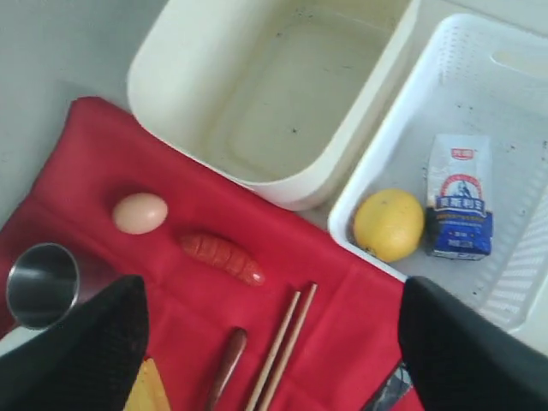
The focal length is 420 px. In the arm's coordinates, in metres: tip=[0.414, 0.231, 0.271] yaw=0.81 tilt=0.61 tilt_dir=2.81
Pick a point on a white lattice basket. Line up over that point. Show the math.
White lattice basket: at (478, 79)
Spot straight below the gripper: (353, 283)
Gap right in the picture ≈ 0.119 m
Gap up in the picture ≈ 0.190 m
Picture right, in the arm's axes = (cos(yaw), sin(yaw)) = (cos(0.81), sin(0.81)) = (0.689, 0.724)
Picture up, in the arm's axes = (-sin(yaw), cos(yaw)) = (-0.724, 0.689)
Move = gap right * picture right + gap up * picture up = 0.119 * (0.689, 0.724) + 0.190 * (-0.724, 0.689) = (-0.056, 0.217) m
Goal = tip + move = (0.414, 0.231) + (-0.056, 0.217) = (0.358, 0.448) m
Distance to move = sqrt((-0.056)^2 + 0.217^2) = 0.224 m
Lined up before moving (within 0.02 m)? 0.224 >= 0.02, so no
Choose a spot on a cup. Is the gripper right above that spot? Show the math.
Cup: at (52, 278)
Spot straight below the gripper: (353, 283)
Gap right in the picture ≈ -0.302 m
Gap up in the picture ≈ 0.000 m
Picture right, in the arm's axes = (cos(yaw), sin(yaw)) = (cos(0.81), sin(0.81)) = (0.689, 0.724)
Picture up, in the arm's axes = (-sin(yaw), cos(yaw)) = (-0.724, 0.689)
Move = gap right * picture right + gap up * picture up = -0.302 * (0.689, 0.724) + 0.000 * (-0.724, 0.689) = (-0.208, -0.219) m
Goal = tip + move = (0.414, 0.231) + (-0.208, -0.219) = (0.206, 0.012) m
Distance to move = sqrt((-0.208)^2 + (-0.219)^2) = 0.302 m
Lined up (within 0.02 m)? 0.302 >= 0.02, so no
